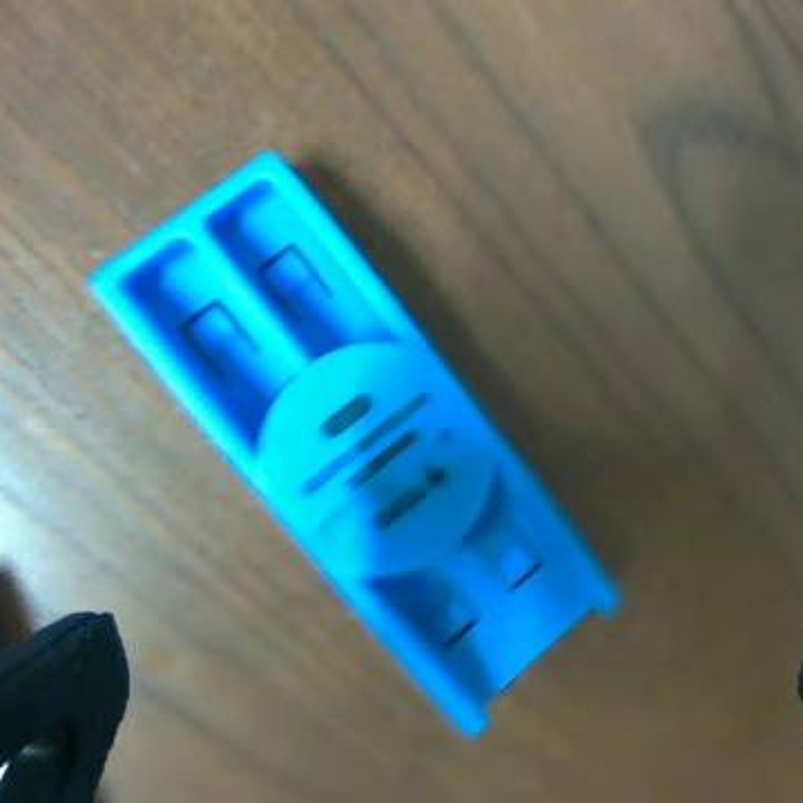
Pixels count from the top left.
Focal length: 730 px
end effector lateral offset to the blue whiteboard duster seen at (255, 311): Left: 4.5 centimetres.
up/down move to align with the blue whiteboard duster (tool frame): Up: 2.1 centimetres.
fingertip approach distance the blue whiteboard duster: 8.4 centimetres.
